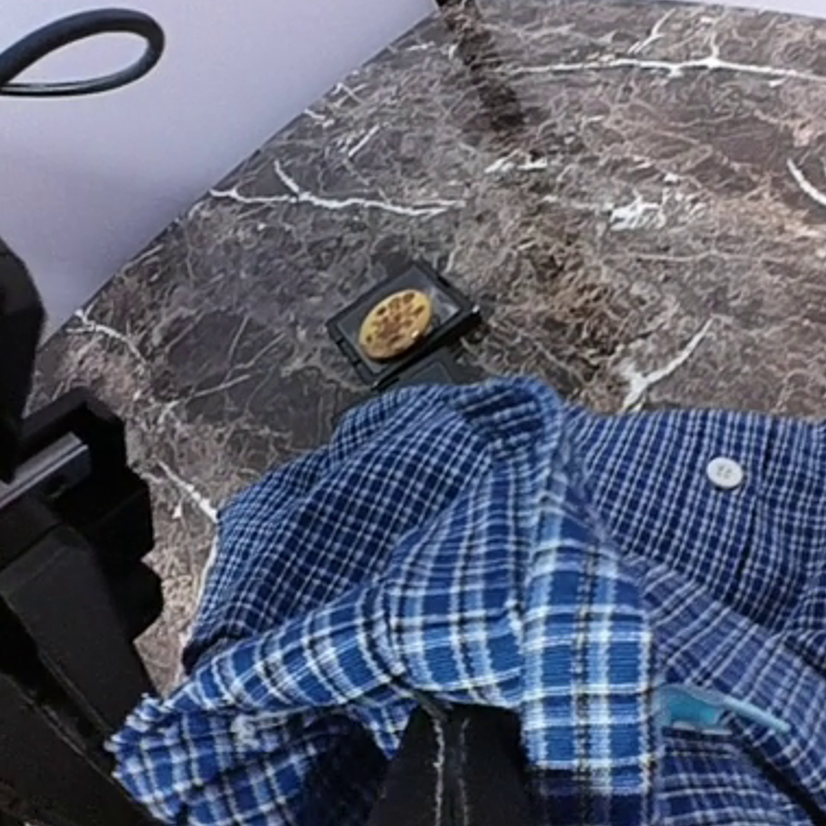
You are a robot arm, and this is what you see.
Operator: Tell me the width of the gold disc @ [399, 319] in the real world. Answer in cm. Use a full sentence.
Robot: The span of the gold disc @ [399, 319] from edge to edge is 4.4 cm.
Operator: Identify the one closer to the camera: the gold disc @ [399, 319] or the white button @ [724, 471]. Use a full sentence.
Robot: In the depth comparison of the gold disc @ [399, 319] and the white button @ [724, 471], the closer one is the white button.
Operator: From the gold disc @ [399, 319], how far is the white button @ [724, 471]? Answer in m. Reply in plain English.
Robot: Straight-line distance, the gold disc @ [399, 319] to the white button @ [724, 471]: 0.202 m.
